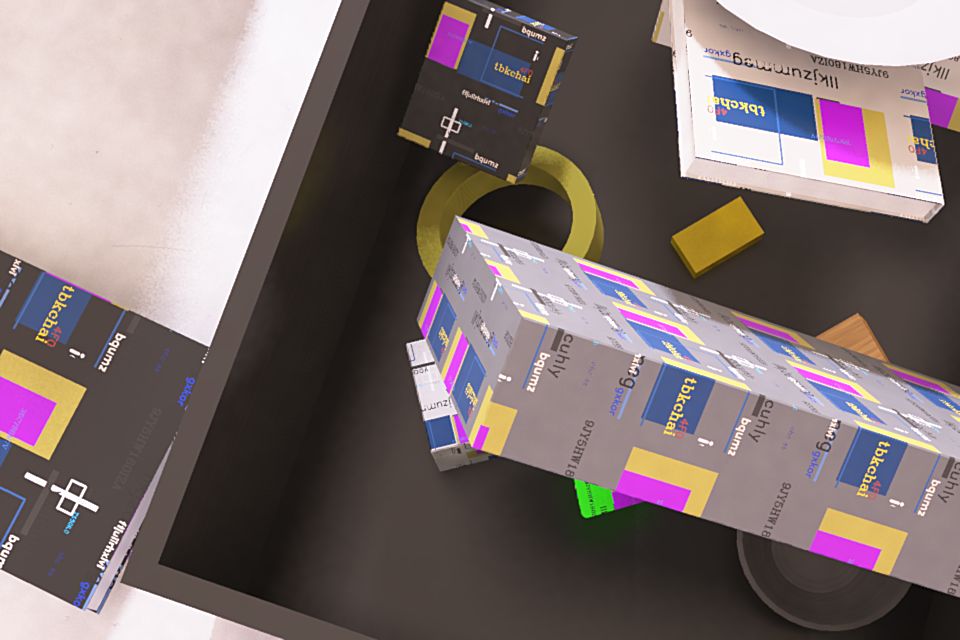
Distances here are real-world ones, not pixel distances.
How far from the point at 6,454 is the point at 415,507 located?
23.8 centimetres

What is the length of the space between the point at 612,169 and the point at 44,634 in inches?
17.09

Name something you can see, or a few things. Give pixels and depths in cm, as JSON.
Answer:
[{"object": "block", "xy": [717, 237], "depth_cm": 100.8}]

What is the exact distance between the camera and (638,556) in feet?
3.216

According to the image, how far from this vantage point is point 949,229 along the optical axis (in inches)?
40.01

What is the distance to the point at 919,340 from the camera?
100.2 centimetres

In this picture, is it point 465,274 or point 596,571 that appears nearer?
point 465,274

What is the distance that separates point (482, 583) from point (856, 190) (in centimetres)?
32.1

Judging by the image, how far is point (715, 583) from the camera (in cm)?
97.5

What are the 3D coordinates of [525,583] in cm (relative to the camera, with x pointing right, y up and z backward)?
(2.6, -15.2, -98.0)

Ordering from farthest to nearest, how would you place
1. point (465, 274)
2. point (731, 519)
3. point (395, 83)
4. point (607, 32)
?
point (607, 32)
point (395, 83)
point (465, 274)
point (731, 519)

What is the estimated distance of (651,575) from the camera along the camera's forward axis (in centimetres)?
97.7

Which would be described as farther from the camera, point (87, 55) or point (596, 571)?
point (87, 55)

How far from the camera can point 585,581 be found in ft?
3.210

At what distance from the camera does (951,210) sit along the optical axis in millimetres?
1019

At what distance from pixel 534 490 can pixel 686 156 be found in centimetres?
25.9

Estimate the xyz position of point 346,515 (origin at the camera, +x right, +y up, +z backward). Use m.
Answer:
(-0.078, -0.114, -0.994)

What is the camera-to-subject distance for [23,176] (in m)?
1.056
